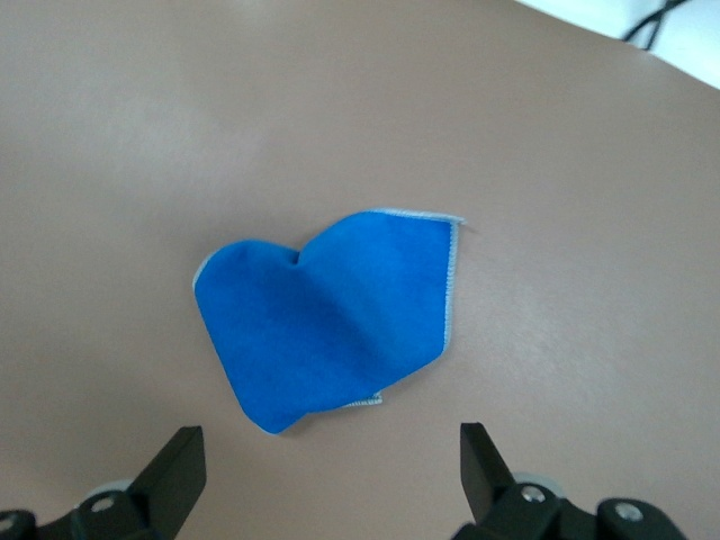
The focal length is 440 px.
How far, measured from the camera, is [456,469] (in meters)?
0.360

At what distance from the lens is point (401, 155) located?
1.244ft

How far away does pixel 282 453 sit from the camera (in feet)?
1.244

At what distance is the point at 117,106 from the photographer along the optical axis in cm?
41.7

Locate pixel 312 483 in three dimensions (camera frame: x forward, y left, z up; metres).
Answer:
(0.374, 0.044, -0.183)

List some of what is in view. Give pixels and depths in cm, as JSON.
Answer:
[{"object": "cloth", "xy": [326, 320], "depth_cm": 35.2}]

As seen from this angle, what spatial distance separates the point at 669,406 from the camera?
342 mm

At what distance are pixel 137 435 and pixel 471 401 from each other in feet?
0.991

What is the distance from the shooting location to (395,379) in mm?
358

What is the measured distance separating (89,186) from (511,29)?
0.414m

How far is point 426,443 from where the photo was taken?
1.194 feet

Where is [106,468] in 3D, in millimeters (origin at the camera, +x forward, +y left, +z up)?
(397, 236, -181)

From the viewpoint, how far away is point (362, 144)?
15.12 inches

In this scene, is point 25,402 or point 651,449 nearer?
point 651,449

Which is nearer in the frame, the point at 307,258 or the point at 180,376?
the point at 307,258

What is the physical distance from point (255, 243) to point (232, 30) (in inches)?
8.25

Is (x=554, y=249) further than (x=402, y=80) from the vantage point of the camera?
No

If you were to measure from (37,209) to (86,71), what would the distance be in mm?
144
